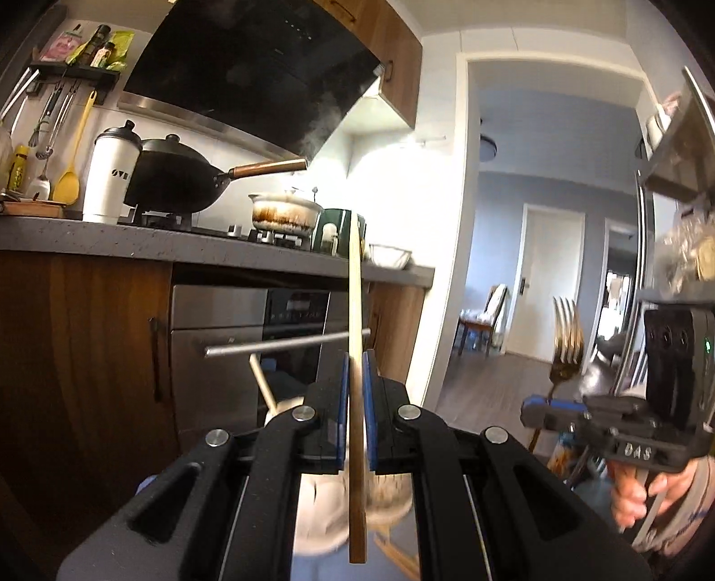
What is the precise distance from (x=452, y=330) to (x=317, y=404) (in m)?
1.336

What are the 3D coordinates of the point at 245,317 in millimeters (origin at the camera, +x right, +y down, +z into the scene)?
(-218, 54, 511)

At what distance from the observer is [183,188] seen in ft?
1.624

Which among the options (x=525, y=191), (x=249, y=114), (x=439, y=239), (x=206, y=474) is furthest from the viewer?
(x=525, y=191)

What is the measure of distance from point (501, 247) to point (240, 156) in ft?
11.088

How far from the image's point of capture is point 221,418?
19.22 inches

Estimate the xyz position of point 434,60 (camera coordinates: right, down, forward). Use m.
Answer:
(0.456, -1.336, 1.153)

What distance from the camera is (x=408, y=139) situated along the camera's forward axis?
1.266 m

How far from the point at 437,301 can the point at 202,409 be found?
39.37 inches

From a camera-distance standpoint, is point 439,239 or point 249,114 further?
point 439,239

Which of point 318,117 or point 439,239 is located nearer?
point 318,117

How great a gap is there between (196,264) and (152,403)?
262mm

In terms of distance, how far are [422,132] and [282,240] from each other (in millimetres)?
930

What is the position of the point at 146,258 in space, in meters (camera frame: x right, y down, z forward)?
(-0.302, -0.047, 0.312)

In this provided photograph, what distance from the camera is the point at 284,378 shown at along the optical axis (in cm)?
62.3

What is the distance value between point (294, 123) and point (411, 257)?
30.94 inches

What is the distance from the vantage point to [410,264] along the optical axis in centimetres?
124.2

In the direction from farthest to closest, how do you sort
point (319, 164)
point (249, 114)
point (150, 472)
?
point (319, 164)
point (249, 114)
point (150, 472)

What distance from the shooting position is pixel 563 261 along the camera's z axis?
294.7 cm

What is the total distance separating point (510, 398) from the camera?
188.3 centimetres

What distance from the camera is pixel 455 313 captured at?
1302 mm

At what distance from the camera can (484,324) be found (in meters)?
2.949

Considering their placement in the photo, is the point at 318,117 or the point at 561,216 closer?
the point at 318,117
